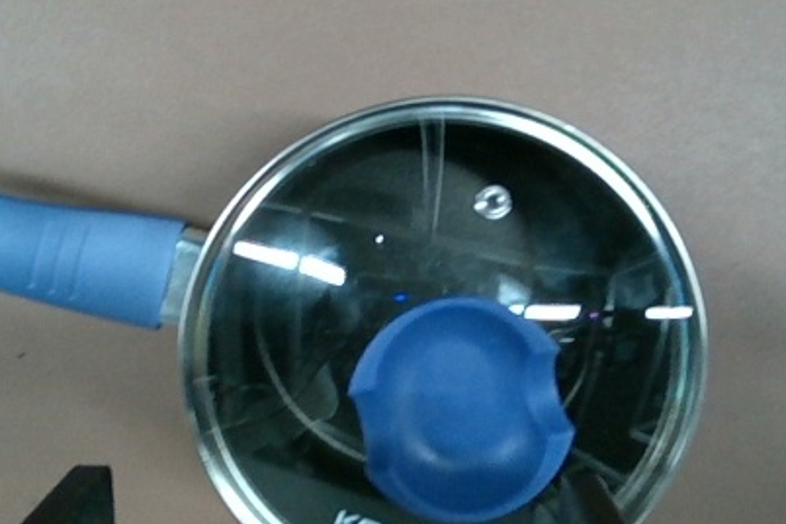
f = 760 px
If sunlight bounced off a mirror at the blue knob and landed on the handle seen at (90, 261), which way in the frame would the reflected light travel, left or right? Left
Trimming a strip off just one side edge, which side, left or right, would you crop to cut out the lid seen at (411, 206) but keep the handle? Right
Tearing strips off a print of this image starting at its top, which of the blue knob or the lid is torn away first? The lid
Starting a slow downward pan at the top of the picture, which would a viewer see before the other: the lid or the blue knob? The lid
